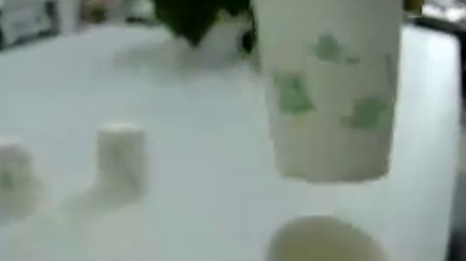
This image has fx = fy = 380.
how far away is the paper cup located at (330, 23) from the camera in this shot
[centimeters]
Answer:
The distance between the lens and the paper cup located at (330, 23) is 13.0 centimeters.
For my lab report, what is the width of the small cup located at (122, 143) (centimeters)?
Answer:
From the image, the width of the small cup located at (122, 143) is estimated at 5.1 centimeters.
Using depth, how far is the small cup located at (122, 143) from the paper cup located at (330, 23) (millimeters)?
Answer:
The actual distance between the small cup located at (122, 143) and the paper cup located at (330, 23) is close to 280 millimeters.
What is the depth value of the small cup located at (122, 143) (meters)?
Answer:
The small cup located at (122, 143) lies at roughly 0.373 meters from the camera.
